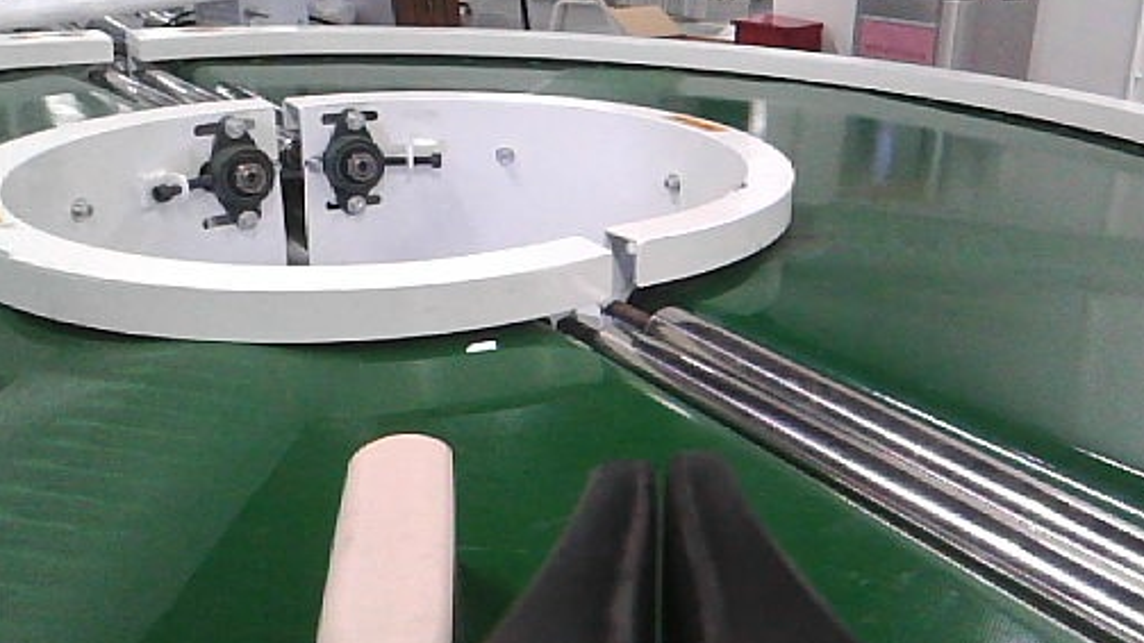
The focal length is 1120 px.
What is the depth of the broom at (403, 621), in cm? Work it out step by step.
Actual size ~ 4.1 cm
Endpoints: (318, 613), (454, 626)
Apparent size = sqrt((454 - 318)**2 + (626 - 613)**2) = 137 px
Depth = focal length * actual size / apparent size = 1120 * 4.1 / 137 = 33.5 cm
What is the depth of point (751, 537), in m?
0.10
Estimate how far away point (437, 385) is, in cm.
59.3
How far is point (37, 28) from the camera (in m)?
1.79
